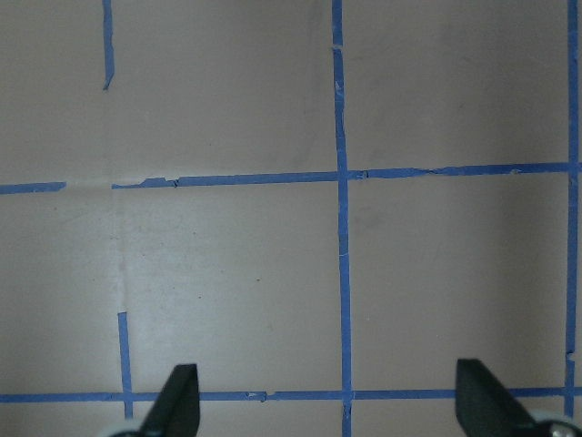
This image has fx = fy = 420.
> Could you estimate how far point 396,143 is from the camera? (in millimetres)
About 444 mm from the camera.
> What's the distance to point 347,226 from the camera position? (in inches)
Estimated at 17.8 in.
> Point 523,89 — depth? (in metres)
Its depth is about 0.433 m.
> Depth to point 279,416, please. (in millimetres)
Roughly 472 mm.
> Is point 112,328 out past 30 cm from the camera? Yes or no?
Yes
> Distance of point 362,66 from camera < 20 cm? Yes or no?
No
